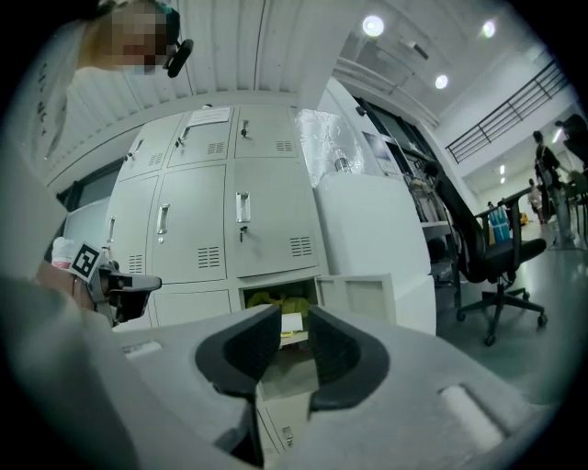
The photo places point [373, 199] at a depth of 50.3 cm.
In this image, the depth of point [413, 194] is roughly 146.0 cm.
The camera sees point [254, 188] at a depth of 46.0 cm.
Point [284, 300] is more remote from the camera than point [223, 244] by 20.5 cm.
